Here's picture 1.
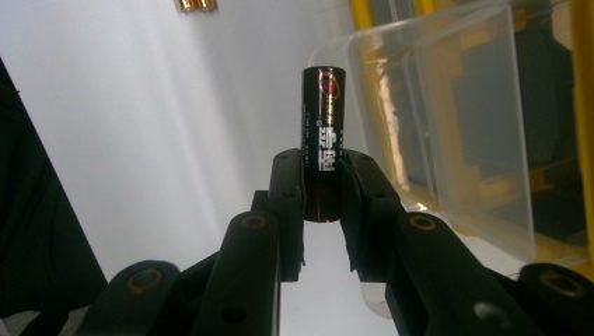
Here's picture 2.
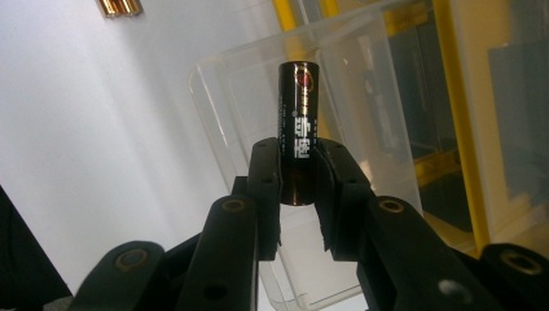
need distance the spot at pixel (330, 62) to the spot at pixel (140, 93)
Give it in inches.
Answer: That's roughly 7.6in.
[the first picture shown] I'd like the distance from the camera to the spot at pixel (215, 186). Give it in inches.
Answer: 12.1in from the camera.
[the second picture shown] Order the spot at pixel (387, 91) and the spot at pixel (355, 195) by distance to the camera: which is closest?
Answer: Going with the spot at pixel (355, 195).
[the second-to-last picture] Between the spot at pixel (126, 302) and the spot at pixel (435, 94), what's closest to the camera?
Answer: That's the spot at pixel (126, 302).
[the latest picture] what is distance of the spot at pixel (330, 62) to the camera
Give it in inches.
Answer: It's 7.5in away.
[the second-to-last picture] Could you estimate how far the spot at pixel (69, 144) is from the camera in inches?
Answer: I'd say 11.1in.
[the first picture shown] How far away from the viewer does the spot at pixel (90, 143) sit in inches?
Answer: Roughly 11.2in from the viewpoint.
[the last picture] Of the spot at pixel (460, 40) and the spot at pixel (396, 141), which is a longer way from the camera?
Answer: The spot at pixel (396, 141), it's more distant.
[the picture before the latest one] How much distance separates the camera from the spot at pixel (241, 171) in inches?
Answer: 12.2in.
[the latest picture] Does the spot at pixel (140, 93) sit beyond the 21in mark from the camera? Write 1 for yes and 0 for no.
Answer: 0
